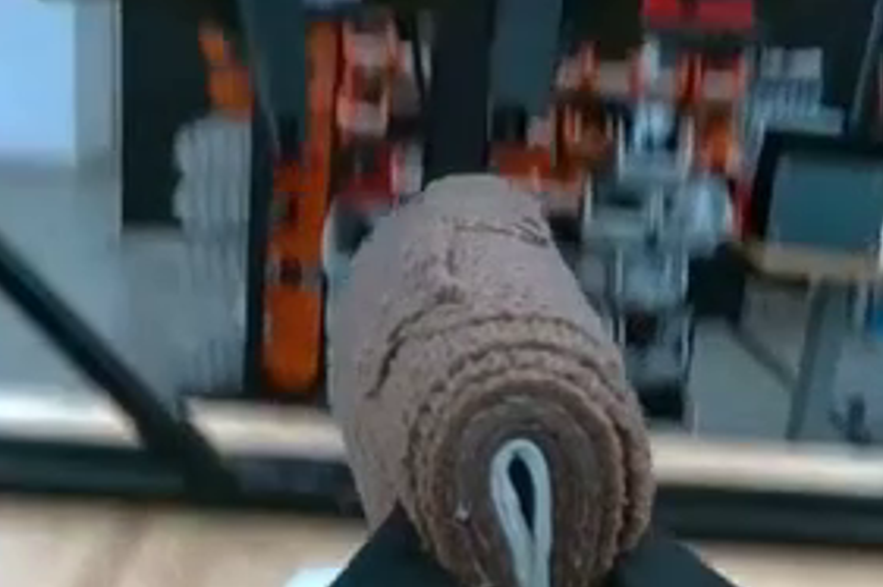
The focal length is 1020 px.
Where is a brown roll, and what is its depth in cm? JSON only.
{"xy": [479, 384], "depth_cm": 8.9}
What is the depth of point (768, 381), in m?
3.596
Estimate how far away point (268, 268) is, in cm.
274.1
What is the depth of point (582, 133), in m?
2.160
